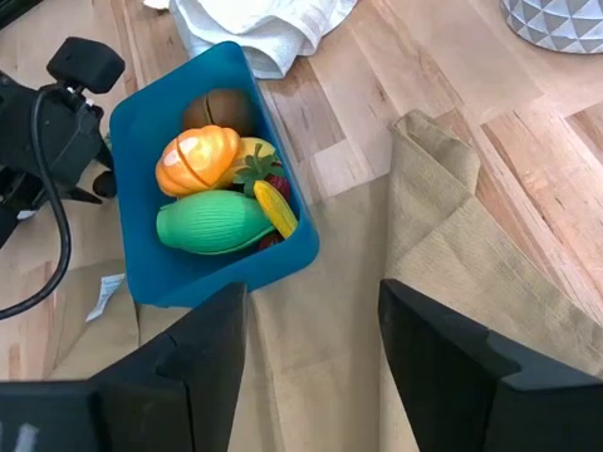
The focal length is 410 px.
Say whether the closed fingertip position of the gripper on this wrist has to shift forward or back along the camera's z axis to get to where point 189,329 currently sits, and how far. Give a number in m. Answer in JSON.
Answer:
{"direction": "back", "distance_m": 0.034}

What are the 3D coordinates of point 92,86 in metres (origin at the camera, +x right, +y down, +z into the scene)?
(-0.137, -0.092, 0.258)

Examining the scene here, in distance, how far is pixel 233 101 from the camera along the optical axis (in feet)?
1.056

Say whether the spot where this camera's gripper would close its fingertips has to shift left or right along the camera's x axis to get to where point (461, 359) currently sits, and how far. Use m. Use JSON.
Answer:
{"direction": "right", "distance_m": 0.022}

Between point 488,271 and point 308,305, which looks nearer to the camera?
point 488,271

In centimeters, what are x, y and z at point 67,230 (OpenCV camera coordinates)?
(-16.8, 0.3, 28.2)

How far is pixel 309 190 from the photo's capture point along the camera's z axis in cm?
32.4

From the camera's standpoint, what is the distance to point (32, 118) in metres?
0.244

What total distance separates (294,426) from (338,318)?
0.076m

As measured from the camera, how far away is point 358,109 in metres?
0.335

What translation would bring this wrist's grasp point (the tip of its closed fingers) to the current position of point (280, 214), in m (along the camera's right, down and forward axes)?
(-0.019, -0.027, 0.172)

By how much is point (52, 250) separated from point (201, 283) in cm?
23.2

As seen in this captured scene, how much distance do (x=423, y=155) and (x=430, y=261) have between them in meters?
0.074

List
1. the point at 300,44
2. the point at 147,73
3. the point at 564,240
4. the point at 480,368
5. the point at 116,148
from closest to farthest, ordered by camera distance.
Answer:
the point at 480,368, the point at 564,240, the point at 116,148, the point at 300,44, the point at 147,73

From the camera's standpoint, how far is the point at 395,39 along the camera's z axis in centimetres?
34.7

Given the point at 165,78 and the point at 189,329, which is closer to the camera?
the point at 189,329

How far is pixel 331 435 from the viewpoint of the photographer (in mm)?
259

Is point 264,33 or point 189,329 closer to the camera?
point 189,329

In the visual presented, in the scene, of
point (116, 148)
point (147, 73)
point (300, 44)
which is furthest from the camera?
point (147, 73)

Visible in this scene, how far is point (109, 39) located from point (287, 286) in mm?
396

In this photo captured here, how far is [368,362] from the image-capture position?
0.266 m

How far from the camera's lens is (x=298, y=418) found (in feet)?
0.878

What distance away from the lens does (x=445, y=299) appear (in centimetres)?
25.8

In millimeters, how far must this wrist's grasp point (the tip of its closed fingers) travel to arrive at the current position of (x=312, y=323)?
183

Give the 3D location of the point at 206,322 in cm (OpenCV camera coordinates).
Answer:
(-1.9, 1.9, 7.8)

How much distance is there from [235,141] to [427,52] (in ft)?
0.564

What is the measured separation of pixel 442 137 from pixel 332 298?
0.451 feet
